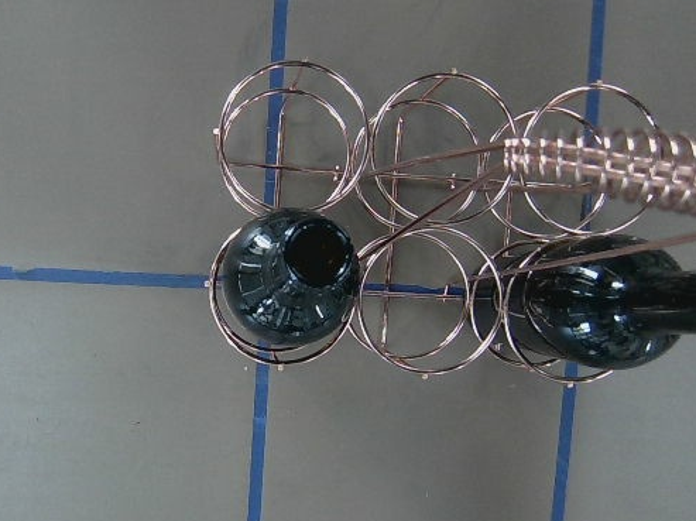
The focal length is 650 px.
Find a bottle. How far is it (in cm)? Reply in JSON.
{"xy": [291, 263], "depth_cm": 23.7}
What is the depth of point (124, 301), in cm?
48.8
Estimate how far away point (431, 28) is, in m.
0.480
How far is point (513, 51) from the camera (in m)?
0.483
